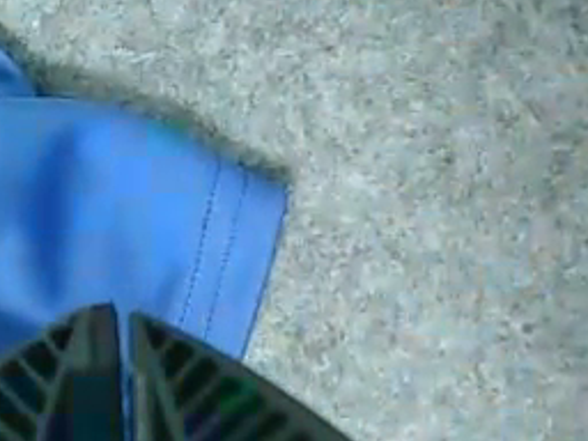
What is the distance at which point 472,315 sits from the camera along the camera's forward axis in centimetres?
26.1

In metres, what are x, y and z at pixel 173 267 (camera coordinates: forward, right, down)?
(0.250, -0.029, 0.011)

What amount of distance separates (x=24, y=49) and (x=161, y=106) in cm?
3.8

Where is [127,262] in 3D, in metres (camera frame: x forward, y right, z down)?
(0.248, -0.040, 0.010)

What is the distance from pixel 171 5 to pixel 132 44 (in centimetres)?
1.4

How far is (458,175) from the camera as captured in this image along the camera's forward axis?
0.840 ft

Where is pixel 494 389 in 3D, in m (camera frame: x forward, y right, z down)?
(0.263, 0.048, 0.041)

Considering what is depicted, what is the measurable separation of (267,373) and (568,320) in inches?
2.90

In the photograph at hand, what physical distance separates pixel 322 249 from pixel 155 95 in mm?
57

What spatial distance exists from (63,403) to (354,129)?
15.3 centimetres

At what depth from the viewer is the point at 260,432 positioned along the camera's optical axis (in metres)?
0.106

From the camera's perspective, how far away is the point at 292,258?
261 millimetres

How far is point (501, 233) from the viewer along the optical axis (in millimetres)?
258

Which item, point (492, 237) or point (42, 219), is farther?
point (492, 237)

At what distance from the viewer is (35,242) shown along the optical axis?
23.6 cm

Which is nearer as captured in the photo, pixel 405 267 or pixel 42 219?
pixel 42 219

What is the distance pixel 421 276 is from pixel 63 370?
15.6 cm

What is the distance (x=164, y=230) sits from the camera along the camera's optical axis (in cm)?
24.7

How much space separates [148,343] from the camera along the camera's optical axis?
0.122 m

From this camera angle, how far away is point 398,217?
25.8cm
